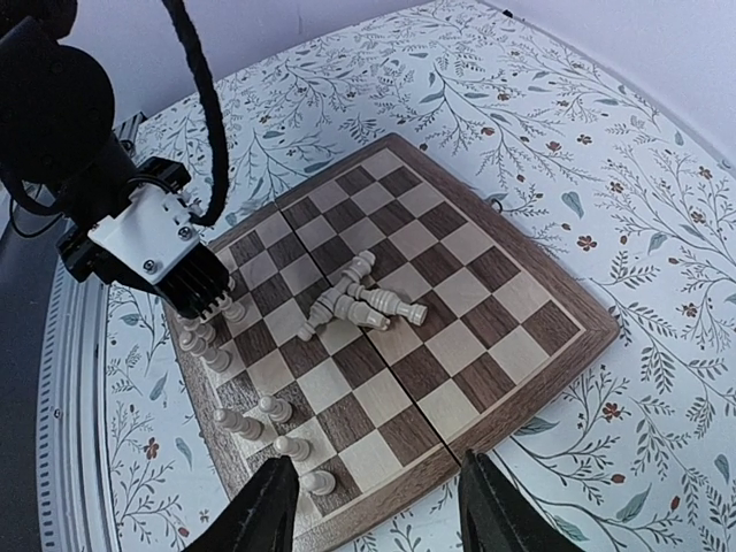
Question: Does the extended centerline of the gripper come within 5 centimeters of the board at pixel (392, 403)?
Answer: no

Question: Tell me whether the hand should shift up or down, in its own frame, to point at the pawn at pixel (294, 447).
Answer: down

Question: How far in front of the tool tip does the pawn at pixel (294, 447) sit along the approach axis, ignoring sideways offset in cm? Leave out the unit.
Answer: 9.3

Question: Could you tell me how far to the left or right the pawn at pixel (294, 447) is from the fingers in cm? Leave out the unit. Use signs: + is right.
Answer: -4.7

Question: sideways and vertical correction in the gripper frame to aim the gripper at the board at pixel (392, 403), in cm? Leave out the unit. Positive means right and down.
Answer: (1.4, 8.9)

